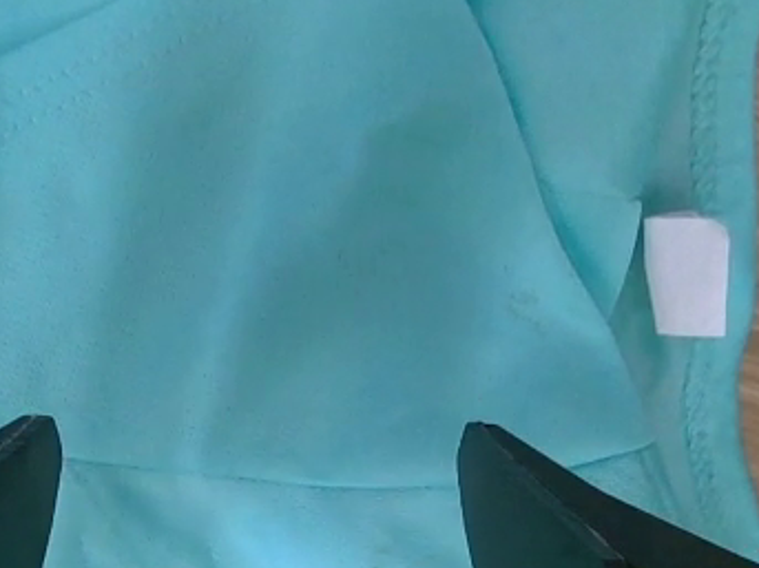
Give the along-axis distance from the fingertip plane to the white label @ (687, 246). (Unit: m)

0.051 metres

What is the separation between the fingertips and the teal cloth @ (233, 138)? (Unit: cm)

7.9 centimetres

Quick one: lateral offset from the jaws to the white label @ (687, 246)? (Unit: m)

right 0.092 metres

